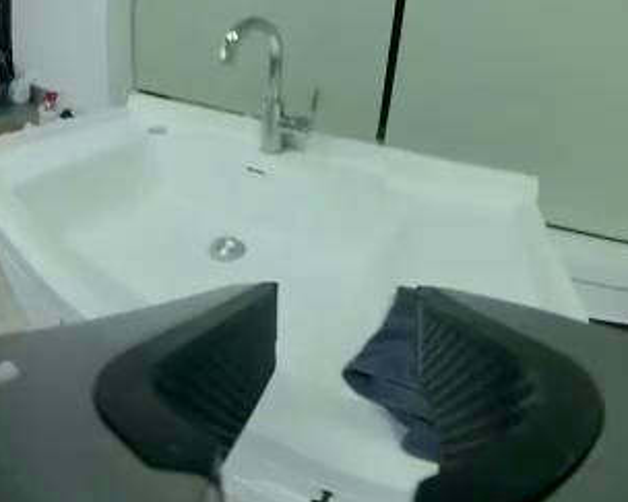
Prompt: Given point column 127, row 34 and point column 304, row 38, return the one farther from the camera.
Response: Point column 127, row 34 is further.

Prompt: Point column 304, row 38 is how far from point column 455, row 44? A rough figure will do.
Response: ~63 cm

Prompt: Pick the farther one: point column 581, row 52 or point column 385, row 166.
Response: Point column 581, row 52 is farther.

Prompt: Estimate the distance from the camera to point column 321, row 120. A rough figure will do.
Response: Somewhere near 126 cm.

Prompt: Of point column 455, row 44 and point column 401, row 139, which sits deeper in the scene?
Response: Probably point column 401, row 139.

Prompt: What's the length of the vector from point column 321, row 120 to point column 581, row 52? A rough figure will do.
Response: approx 107 cm

Prompt: What is the Euclidean distance between point column 385, row 166 and point column 127, row 34? A rough figure will do.
Response: Looks like 199 cm.

